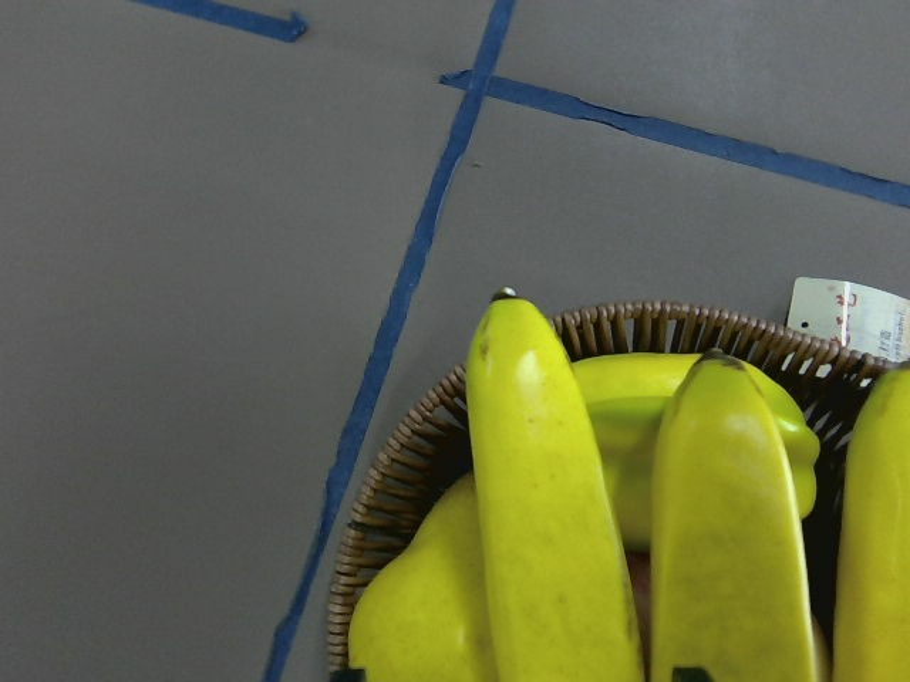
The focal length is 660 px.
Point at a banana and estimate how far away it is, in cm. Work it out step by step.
Pixel: (560, 607)
Opposite edges: (478, 498), (603, 481)
Apparent size = sqrt((603 - 478)^2 + (498 - 481)^2) = 126 px
Actual size ≈ 3.5 cm
Distance = focal length * actual size / apparent size = 660 * 3.5 / 126 = 18.3 cm
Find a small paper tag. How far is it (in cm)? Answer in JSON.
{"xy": [863, 318], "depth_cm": 26.4}
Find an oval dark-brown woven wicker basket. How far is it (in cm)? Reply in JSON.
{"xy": [424, 455], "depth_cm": 24.9}
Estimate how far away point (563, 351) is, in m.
0.20
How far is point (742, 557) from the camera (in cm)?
16.1
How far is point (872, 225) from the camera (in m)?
0.28
